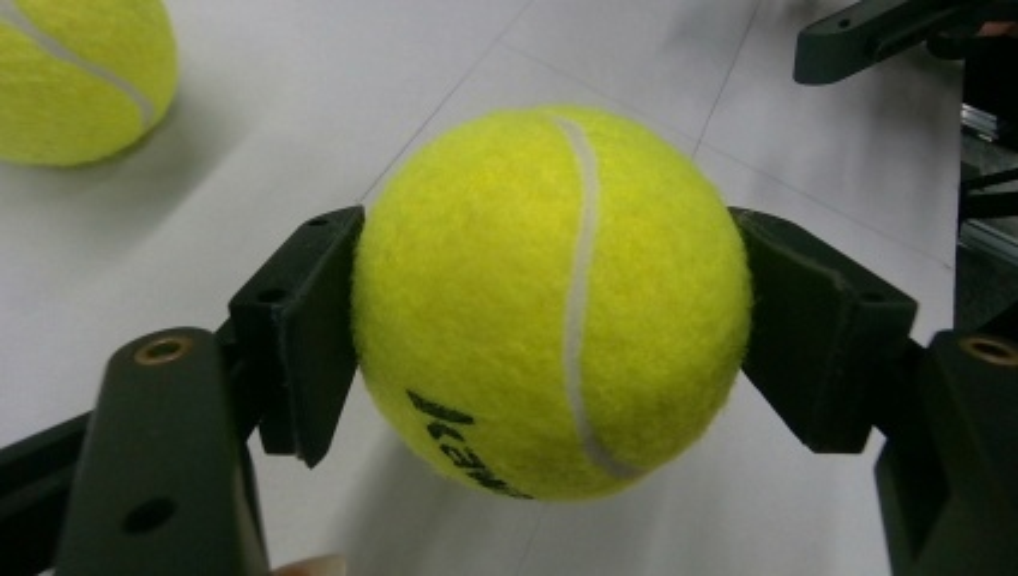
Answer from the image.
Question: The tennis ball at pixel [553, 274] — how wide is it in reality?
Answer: Approximately 5.5 centimeters.

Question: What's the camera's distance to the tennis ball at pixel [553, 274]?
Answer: Looks like 5.8 centimeters.

